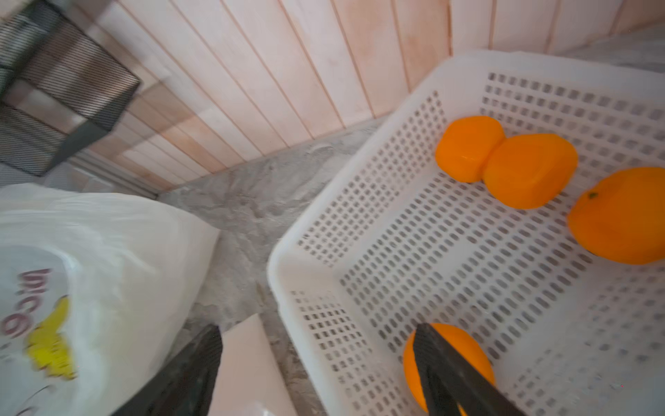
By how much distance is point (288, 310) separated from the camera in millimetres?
244

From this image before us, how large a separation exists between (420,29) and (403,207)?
0.241 metres

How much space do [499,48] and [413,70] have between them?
4.63 inches

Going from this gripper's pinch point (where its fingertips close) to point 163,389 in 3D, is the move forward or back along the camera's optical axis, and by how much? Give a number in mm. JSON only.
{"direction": "back", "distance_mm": 34}

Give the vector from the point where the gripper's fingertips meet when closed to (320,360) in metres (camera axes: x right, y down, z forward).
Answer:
(0.000, 0.079, 0.111)

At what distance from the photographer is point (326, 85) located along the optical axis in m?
0.427

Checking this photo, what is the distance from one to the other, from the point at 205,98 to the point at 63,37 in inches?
7.63

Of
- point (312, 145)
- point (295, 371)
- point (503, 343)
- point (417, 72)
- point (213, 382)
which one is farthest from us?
point (312, 145)

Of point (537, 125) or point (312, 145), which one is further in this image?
point (312, 145)

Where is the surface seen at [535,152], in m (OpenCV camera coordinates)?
(0.206, -0.047, 0.219)

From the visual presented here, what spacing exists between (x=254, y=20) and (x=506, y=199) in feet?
1.344

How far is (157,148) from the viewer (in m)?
0.608

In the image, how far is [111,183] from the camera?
26.14 inches

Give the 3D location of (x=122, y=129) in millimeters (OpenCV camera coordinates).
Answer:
(-476, -170, 561)

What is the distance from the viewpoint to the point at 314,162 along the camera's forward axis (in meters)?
0.475

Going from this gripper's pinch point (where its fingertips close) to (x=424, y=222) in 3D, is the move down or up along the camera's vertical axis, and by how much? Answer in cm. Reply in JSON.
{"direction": "up", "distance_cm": 3.0}

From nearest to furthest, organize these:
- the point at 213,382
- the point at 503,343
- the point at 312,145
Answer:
the point at 213,382, the point at 503,343, the point at 312,145

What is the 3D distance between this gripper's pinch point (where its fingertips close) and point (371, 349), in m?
0.209

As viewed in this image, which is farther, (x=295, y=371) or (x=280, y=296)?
(x=295, y=371)

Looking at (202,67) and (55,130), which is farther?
(55,130)

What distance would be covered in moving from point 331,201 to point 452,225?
157mm

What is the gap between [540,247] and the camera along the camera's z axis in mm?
244

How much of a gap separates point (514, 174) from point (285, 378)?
0.365 metres

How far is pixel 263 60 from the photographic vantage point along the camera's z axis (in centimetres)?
40.6

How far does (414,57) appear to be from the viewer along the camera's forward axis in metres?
0.366

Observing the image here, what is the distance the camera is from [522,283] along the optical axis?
23.9 centimetres

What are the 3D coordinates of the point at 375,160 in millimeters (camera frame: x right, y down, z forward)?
(69, -51, 284)
